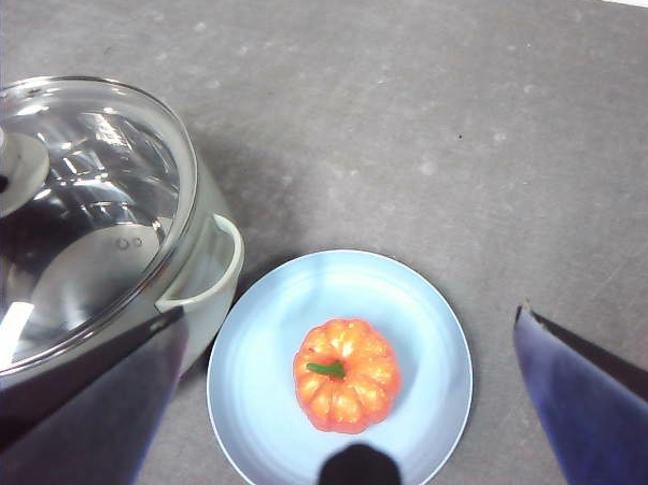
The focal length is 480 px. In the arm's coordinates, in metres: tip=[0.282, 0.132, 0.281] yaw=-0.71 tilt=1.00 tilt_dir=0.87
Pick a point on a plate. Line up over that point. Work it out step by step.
Plate: pixel (430, 344)
Going straight down, the gripper lands at: (352, 481)
Gap right in the picture ≈ 0.063 m
Gap up in the picture ≈ 0.097 m
Picture right, in the arm's axes = (cos(yaw), sin(yaw)) = (cos(-0.71), sin(-0.71)) = (0.758, -0.652)
Picture up, in the arm's axes = (-sin(yaw), cos(yaw)) = (0.652, 0.758)
Move = gap right × picture right + gap up × picture up = 0.063 × (0.758, -0.652) + 0.097 × (0.652, 0.758) = (0.111, 0.032) m
New position = tip + move = (0.282, 0.132) + (0.111, 0.032) = (0.393, 0.164) m
Length of the move = √(0.111² + 0.032²) = 0.116 m
Lined up before the move (within 0.02 m)? 0.116 ≥ 0.02, so no
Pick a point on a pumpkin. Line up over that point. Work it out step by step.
Pumpkin: pixel (346, 375)
Going straight down, the gripper lands at: (352, 481)
Gap right in the picture ≈ -0.005 m
Gap up in the picture ≈ 0.055 m
Picture right, in the arm's axes = (cos(yaw), sin(yaw)) = (cos(-0.71), sin(-0.71)) = (0.758, -0.652)
Picture up, in the arm's axes = (-sin(yaw), cos(yaw)) = (0.652, 0.758)
Move = gap right × picture right + gap up × picture up = -0.005 × (0.758, -0.652) + 0.055 × (0.652, 0.758) = (0.032, 0.045) m
New position = tip + move = (0.282, 0.132) + (0.032, 0.045) = (0.314, 0.177) m
Length of the move = √(0.032² + 0.045²) = 0.055 m
Lined up before the move (within 0.02 m)? 0.055 ≥ 0.02, so no
